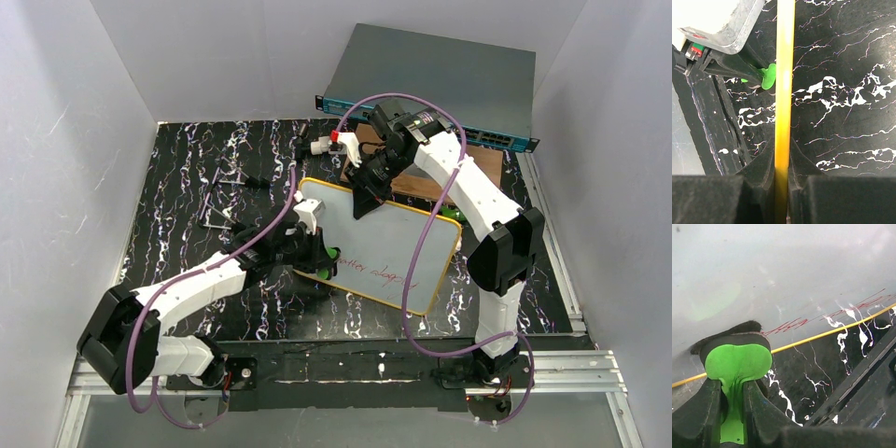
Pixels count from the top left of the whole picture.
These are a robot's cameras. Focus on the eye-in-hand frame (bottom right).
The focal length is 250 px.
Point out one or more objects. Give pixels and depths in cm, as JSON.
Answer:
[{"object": "green-backed eraser", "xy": [736, 359], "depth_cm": 11.8}]

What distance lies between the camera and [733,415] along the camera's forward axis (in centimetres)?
12.3

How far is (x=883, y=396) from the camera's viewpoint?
0.40 meters

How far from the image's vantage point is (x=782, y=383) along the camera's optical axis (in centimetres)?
28.4

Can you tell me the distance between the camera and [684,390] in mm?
214

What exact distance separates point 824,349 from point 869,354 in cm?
9.0

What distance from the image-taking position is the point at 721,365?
11.7cm

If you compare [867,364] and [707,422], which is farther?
[867,364]

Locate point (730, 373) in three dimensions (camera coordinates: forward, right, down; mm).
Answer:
(120, -26, 18)

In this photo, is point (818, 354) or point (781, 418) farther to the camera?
point (818, 354)

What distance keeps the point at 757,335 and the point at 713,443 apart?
0.06 meters

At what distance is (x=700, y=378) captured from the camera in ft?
0.73

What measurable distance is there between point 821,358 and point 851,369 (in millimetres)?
58

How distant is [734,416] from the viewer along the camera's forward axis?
123 millimetres

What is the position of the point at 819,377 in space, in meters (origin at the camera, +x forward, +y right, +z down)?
(0.320, 0.042, 0.051)

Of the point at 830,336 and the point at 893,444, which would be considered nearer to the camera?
the point at 893,444

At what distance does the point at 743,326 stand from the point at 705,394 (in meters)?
0.04

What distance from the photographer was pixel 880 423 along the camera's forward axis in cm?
39.8
